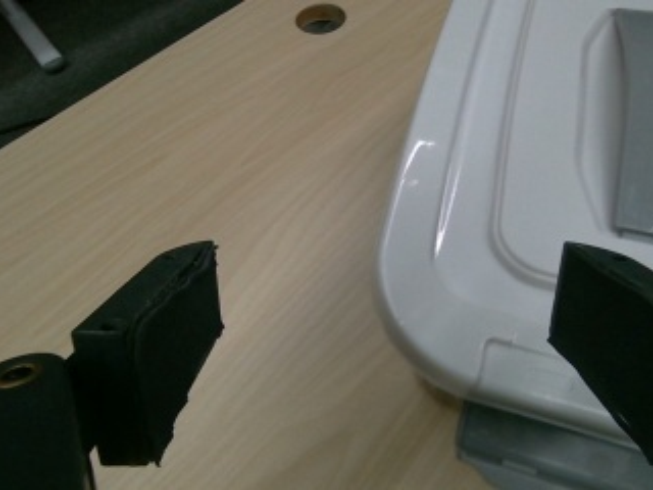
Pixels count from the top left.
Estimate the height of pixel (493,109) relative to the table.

It's 5.0 inches up.

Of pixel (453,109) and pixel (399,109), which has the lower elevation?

It's pixel (399,109).

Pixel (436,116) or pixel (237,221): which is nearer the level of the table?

It's pixel (237,221).

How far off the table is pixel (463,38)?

It's 5.2 inches up.

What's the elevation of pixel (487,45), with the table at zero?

Its height is 5.2 inches.

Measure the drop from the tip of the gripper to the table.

The drop is 6.1 inches.

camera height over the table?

The camera is at 10.1 inches.

